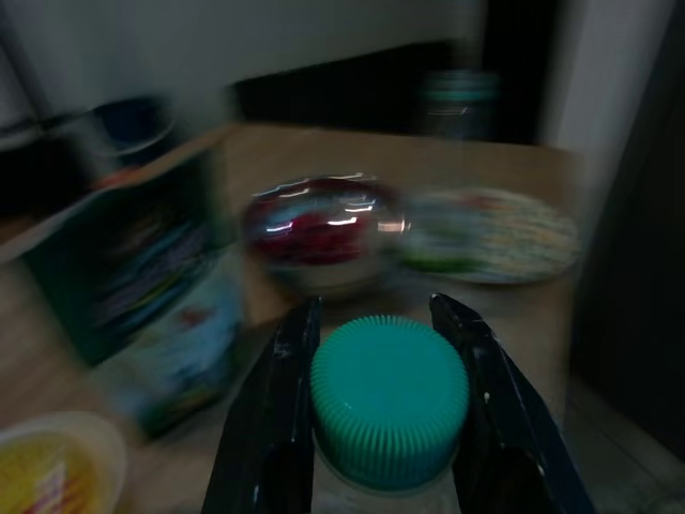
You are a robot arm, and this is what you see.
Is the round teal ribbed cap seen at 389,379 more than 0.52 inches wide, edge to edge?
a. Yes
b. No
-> a. Yes
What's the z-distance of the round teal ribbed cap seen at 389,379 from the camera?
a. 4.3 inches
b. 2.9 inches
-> b. 2.9 inches
